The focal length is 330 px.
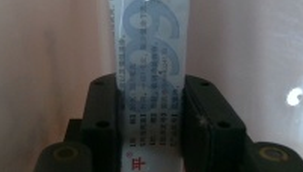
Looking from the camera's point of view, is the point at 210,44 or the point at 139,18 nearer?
the point at 139,18

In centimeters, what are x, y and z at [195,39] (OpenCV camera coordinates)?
(1.6, -1.8, 12.7)

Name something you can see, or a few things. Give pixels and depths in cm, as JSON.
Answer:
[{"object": "white ointment tube", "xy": [151, 46], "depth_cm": 9.0}]

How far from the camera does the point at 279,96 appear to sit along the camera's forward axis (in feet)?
0.411

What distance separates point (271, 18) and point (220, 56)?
0.071 feet

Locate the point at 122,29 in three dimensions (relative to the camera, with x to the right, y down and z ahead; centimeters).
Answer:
(-0.8, -1.5, 8.8)

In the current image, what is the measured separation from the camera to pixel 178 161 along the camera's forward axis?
0.336 feet

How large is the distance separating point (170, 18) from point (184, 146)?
1.44 inches

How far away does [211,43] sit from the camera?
0.126 m

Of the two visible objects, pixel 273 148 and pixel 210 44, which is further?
pixel 210 44

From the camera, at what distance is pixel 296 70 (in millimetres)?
121

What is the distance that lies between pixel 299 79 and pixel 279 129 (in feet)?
0.066

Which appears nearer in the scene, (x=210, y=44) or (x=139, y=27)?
(x=139, y=27)

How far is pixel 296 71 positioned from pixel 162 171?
0.060m

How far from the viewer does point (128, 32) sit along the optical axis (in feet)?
0.289

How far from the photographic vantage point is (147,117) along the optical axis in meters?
0.095

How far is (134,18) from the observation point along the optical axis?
87 millimetres

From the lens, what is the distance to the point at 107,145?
0.077 metres
